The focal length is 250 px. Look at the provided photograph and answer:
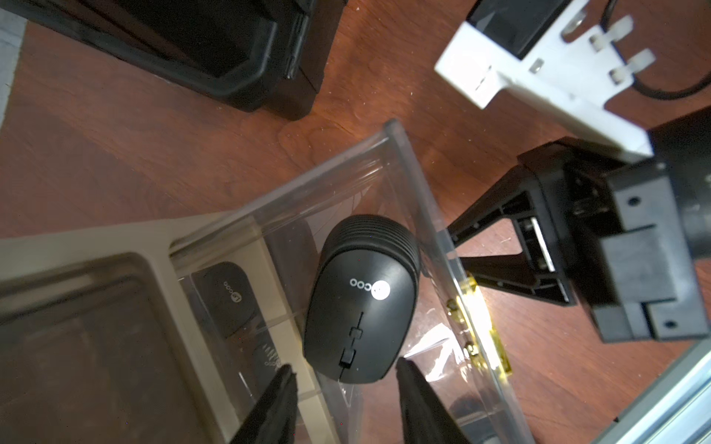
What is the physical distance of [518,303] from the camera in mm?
234

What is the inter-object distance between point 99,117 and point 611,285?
17.38 inches

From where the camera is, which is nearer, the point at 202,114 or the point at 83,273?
the point at 83,273

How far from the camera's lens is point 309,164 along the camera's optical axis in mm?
246

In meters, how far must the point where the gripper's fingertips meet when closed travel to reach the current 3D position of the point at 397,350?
0.045

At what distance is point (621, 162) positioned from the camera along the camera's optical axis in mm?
94

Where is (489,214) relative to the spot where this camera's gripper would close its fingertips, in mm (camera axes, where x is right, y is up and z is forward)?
(80, 58, 48)

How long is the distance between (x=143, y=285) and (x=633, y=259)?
0.184 m

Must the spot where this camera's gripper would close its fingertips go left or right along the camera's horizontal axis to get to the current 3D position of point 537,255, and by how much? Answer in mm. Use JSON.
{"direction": "right", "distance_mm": 101}

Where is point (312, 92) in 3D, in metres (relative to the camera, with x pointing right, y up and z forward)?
(-0.032, 0.108, 0.211)

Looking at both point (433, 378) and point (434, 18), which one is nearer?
point (434, 18)

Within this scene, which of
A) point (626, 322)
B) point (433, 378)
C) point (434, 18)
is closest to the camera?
point (626, 322)

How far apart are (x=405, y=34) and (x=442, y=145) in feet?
0.314

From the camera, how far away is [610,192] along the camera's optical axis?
0.090 meters

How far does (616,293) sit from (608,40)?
0.102m

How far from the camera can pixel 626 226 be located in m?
0.088

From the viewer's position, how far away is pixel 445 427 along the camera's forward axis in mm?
63

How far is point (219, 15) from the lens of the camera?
3.98 inches

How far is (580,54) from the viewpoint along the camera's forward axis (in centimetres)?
11.0

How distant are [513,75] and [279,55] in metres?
0.113

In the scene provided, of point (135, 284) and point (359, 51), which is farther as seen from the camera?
point (359, 51)

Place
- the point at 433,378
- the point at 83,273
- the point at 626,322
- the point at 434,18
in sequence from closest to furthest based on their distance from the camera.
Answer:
the point at 83,273, the point at 626,322, the point at 434,18, the point at 433,378

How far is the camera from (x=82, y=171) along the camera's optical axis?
0.949 feet

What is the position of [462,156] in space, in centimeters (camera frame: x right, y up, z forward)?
(10.1, 6.1, 22.4)

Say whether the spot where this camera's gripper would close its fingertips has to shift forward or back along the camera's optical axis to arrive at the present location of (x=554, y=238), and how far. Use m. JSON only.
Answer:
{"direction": "forward", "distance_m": 0.027}

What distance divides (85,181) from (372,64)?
0.347 meters

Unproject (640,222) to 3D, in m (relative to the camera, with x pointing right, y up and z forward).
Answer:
(0.101, 0.002, 0.086)
